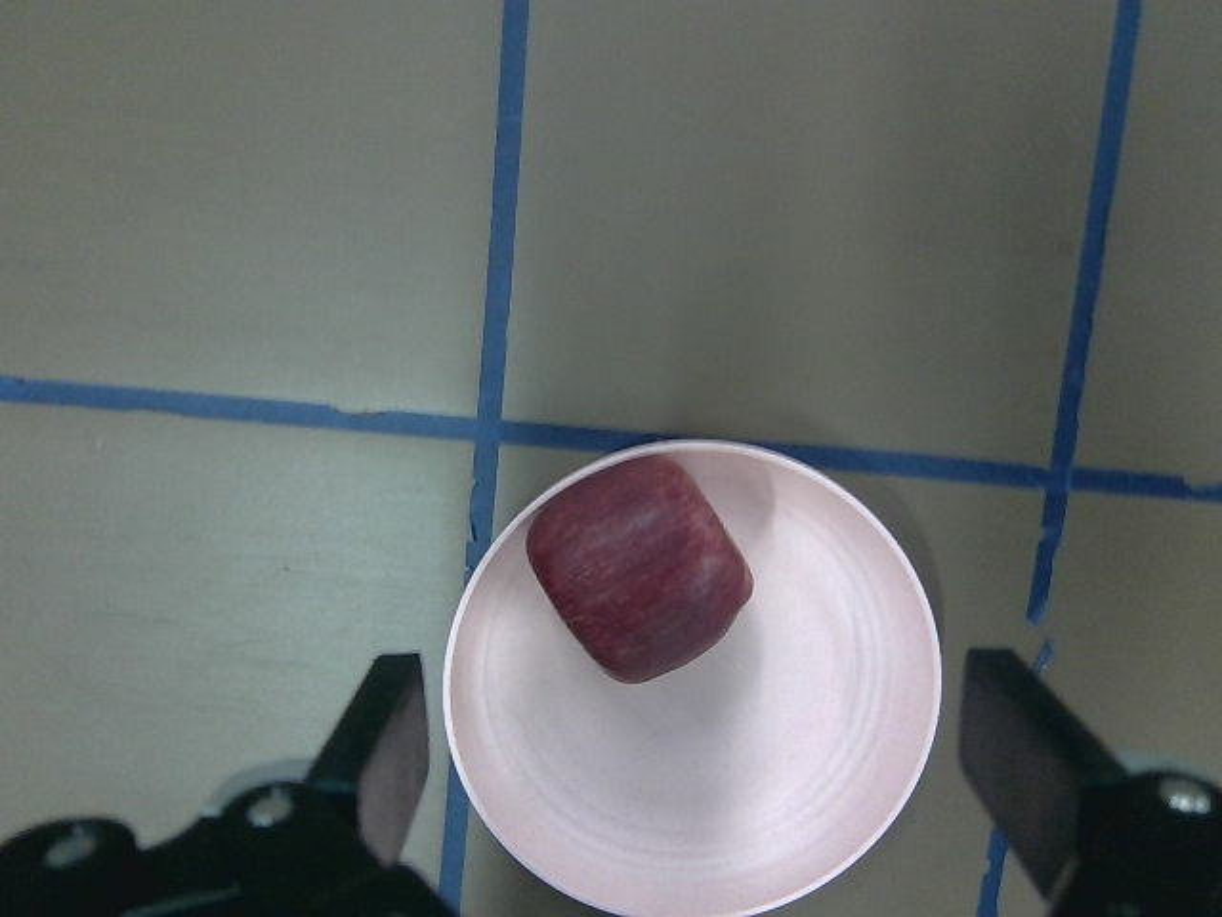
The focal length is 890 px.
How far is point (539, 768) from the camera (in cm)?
37.5
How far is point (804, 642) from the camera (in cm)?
37.6
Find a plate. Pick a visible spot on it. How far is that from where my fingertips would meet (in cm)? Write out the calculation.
Where the fingertips would meet: pixel (690, 672), depth ≈ 15.9 cm
Plate: pixel (715, 788), depth ≈ 38.3 cm
Ahead = object depth − fingertip depth = 38.3 − 15.9 = 22.4 cm
Right of the fingertips ≈ 2.6 cm
Down from the fingertips ≈ 10.4 cm
Total distance = √(ahead² + right² + down²) = √(22.4² + 2.6² + 10.4²) = 24.8 cm
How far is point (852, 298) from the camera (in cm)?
36.1
